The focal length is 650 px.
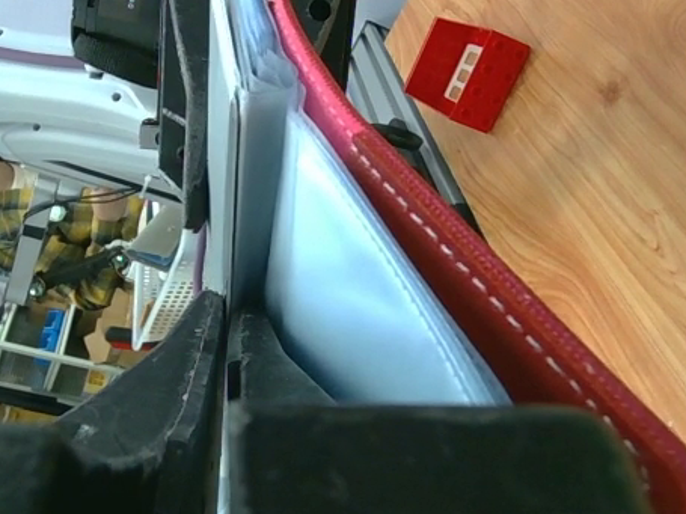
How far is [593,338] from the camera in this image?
0.337m

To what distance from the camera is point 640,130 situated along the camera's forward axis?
13.63 inches

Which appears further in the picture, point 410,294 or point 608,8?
point 608,8

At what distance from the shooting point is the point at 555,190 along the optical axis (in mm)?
391

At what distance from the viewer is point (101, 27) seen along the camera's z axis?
293mm

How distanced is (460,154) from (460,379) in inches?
16.95

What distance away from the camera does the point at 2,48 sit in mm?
386

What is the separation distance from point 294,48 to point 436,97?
384 mm

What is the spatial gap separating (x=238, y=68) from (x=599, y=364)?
0.240 feet

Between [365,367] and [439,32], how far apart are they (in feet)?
1.481

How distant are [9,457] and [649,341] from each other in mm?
317

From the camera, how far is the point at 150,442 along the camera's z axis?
65 mm

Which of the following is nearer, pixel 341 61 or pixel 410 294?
pixel 410 294

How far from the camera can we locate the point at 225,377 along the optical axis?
3.87 inches

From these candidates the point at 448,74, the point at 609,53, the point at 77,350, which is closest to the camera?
the point at 609,53

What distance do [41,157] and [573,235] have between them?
0.380 metres

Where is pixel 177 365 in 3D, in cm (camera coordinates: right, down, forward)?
(-2.5, 1.6, 9.7)

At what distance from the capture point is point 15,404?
3.963 m

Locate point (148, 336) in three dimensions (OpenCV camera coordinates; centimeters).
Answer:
(-30.3, 12.4, 97.9)

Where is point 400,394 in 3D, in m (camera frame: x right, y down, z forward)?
(0.007, 0.018, 0.088)

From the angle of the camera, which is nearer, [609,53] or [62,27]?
[609,53]

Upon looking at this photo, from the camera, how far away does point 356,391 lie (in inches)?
3.84

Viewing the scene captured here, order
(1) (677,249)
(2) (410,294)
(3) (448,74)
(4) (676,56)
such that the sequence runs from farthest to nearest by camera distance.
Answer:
1. (3) (448,74)
2. (4) (676,56)
3. (1) (677,249)
4. (2) (410,294)
